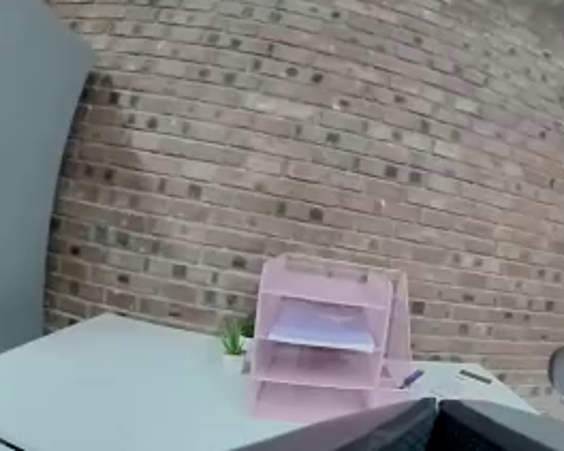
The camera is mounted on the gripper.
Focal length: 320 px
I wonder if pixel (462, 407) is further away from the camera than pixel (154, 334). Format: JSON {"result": false}
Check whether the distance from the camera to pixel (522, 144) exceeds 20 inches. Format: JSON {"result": true}
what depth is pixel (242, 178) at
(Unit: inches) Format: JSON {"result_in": 38.9}
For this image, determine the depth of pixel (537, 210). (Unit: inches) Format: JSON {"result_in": 34.3}
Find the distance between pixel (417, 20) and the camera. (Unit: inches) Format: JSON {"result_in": 37.1}
